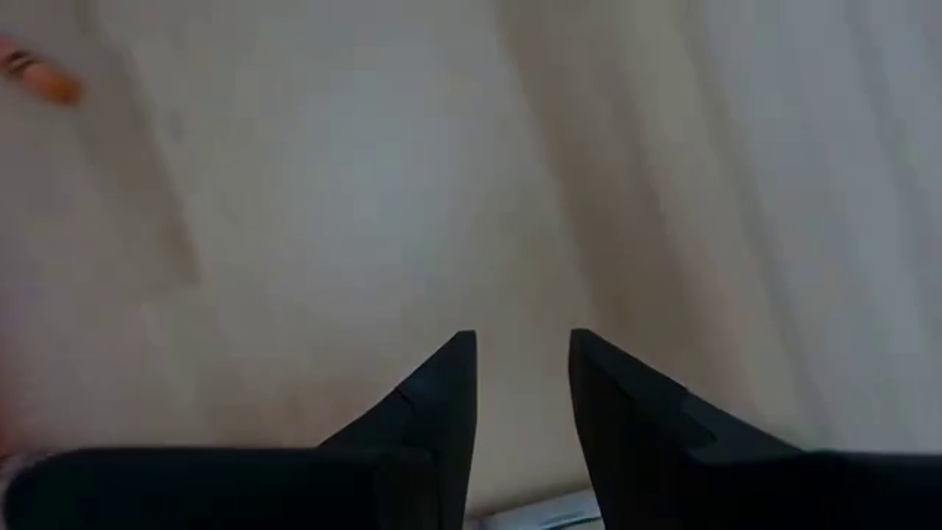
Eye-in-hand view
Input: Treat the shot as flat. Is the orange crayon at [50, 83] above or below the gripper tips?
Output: above
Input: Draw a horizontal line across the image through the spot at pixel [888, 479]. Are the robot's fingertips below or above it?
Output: above
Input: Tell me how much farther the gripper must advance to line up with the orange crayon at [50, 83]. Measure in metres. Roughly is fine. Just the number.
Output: 0.06
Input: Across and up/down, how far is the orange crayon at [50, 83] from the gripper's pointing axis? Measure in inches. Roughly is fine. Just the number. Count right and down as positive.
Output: (-5, -2)
